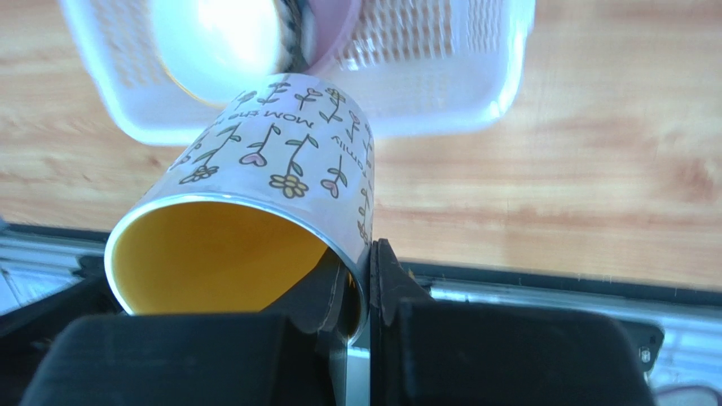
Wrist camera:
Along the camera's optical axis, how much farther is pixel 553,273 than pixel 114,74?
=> Around 3.1 inches deeper.
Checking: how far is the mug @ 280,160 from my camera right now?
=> I'd say 4.6 inches.
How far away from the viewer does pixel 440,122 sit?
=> It's roughly 10.1 inches from the lens.
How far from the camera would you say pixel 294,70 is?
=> Approximately 11.4 inches.
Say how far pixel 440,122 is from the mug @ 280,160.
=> I get 6.7 inches.
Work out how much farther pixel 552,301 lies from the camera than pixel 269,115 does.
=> Depth difference is 10.8 inches.
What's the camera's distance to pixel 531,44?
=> It's 12.3 inches away.
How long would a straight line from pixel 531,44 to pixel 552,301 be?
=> Roughly 11.0 inches.
